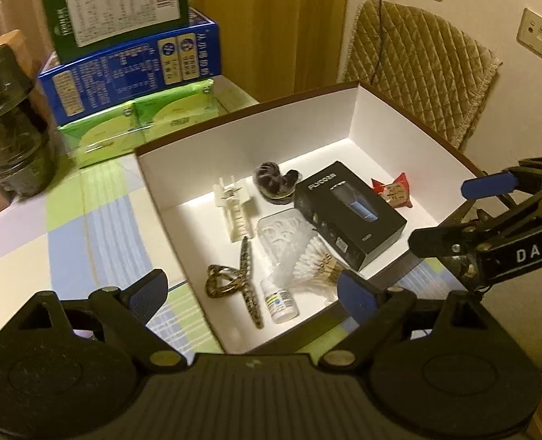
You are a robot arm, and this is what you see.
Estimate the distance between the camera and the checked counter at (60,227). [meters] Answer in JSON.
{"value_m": 0.346}
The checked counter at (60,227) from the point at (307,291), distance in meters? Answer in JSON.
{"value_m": 0.346}
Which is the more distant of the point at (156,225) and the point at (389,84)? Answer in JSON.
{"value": "point at (389,84)"}
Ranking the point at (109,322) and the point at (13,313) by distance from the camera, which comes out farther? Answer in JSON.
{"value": "point at (13,313)"}
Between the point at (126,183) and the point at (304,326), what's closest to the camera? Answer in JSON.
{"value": "point at (304,326)"}
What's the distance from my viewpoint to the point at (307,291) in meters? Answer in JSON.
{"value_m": 0.314}
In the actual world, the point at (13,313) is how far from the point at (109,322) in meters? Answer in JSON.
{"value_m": 0.355}
